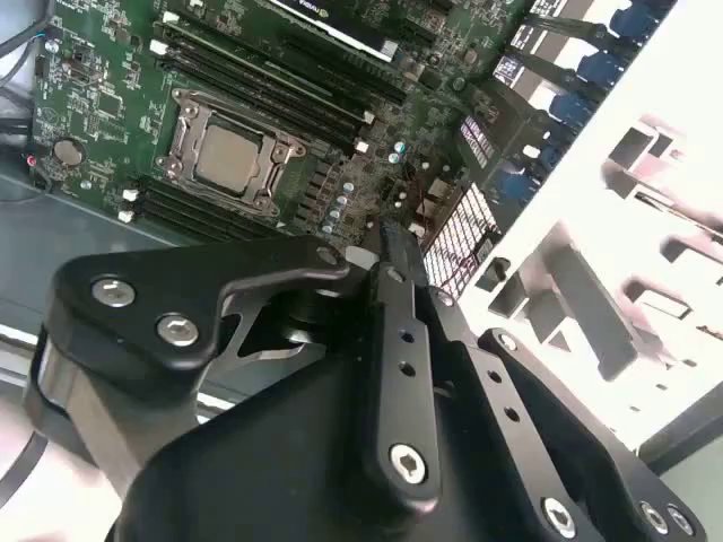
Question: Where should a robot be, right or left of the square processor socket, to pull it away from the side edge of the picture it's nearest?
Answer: Right

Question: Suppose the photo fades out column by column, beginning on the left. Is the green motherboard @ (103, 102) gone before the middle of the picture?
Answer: Yes

